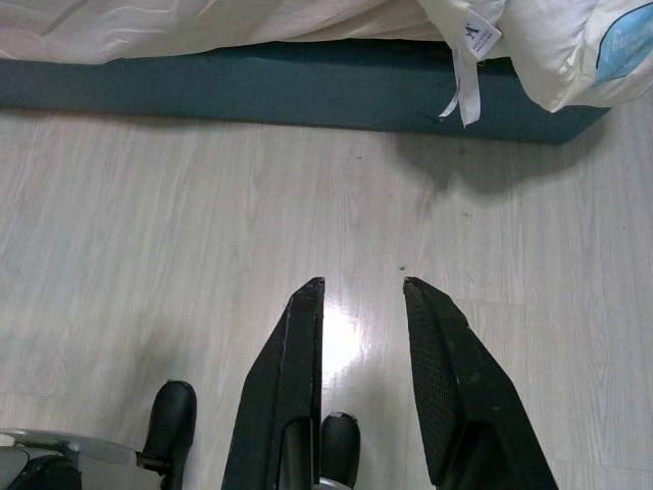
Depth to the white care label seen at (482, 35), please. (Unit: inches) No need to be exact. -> I'd estimate 15 inches.
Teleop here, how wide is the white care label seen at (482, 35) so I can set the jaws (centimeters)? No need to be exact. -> I'd put it at 3 centimeters.
